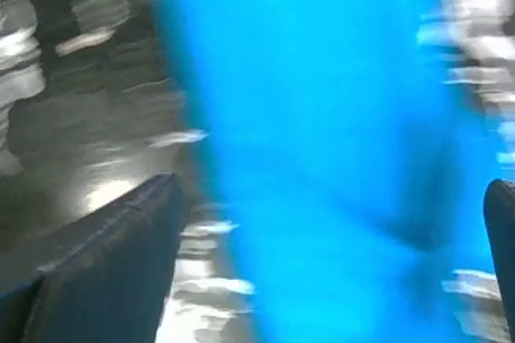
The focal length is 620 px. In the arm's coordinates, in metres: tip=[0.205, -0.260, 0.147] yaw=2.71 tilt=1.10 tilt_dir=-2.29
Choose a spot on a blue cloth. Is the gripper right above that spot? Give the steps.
Blue cloth: at (351, 163)
Spot straight below the gripper: (183, 209)
Gap right in the image: about 0.078 m
Gap up in the image: about 0.024 m
Image right, in the arm's axes = (cos(yaw), sin(yaw)) = (cos(2.71), sin(2.71)) = (-0.908, 0.418)
Image up, in the arm's axes = (-sin(yaw), cos(yaw)) = (-0.418, -0.908)
Move = gap right * image right + gap up * image up = 0.078 * (-0.908, 0.418) + 0.024 * (-0.418, -0.908) = (-0.081, 0.011) m
Target = tip + move = (0.205, -0.260) + (-0.081, 0.011) = (0.124, -0.249) m
Length of the move = sqrt((-0.081)^2 + 0.011^2) = 0.082 m
Lined up (within 0.02 m)? 0.082 >= 0.02, so no
